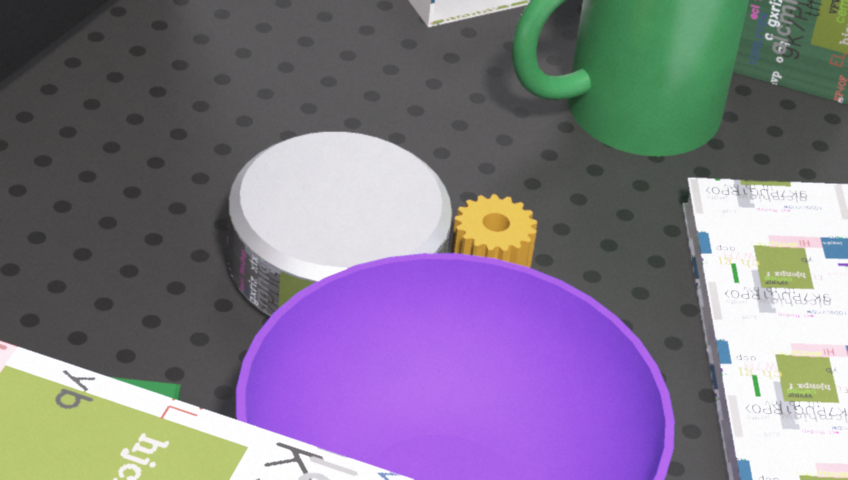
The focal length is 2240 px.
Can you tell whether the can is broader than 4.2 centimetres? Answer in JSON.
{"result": true}

